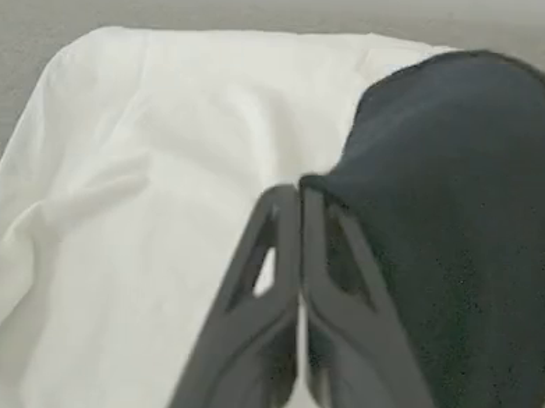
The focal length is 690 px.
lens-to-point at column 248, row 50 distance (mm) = 427
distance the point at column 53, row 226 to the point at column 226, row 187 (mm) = 93
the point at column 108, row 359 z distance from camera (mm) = 327
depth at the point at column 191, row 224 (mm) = 361
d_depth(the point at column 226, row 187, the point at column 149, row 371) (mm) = 50
